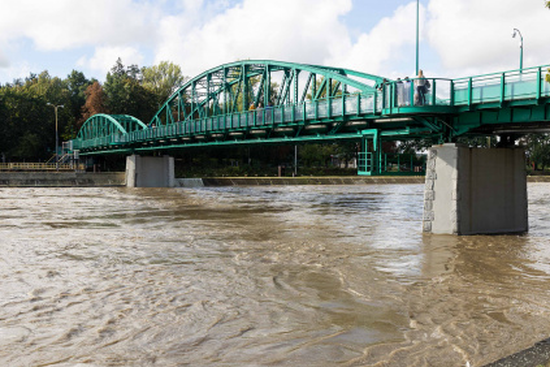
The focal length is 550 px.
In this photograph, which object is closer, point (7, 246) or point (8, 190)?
point (7, 246)

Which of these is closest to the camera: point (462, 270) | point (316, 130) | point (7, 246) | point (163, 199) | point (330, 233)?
point (462, 270)

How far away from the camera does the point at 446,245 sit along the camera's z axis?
21.3 metres

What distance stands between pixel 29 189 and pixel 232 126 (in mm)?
38290

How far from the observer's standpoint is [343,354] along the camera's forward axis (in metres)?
8.30

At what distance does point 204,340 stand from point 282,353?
148 cm

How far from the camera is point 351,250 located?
1997 centimetres

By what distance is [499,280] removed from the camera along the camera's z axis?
47.0ft

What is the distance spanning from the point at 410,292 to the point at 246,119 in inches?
1429

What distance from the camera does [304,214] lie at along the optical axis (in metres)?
36.8

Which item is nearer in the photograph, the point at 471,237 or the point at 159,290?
the point at 159,290

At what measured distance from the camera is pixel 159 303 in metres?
11.7

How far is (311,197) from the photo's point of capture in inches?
2236

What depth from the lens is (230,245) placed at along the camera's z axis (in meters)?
21.7

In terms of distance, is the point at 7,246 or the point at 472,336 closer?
the point at 472,336

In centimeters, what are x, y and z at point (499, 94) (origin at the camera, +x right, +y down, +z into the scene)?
(984, -389, 2372)

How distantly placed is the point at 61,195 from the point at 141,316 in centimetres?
5353

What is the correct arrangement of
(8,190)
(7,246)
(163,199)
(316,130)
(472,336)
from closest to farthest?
(472,336) → (7,246) → (316,130) → (163,199) → (8,190)

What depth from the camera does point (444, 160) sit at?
82.7 ft

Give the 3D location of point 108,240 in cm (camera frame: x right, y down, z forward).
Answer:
(-685, 234, 2305)

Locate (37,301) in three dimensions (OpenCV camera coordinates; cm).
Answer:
(-507, 252, 1198)

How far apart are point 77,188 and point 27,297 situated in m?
71.8

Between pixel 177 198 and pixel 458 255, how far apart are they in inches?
1599
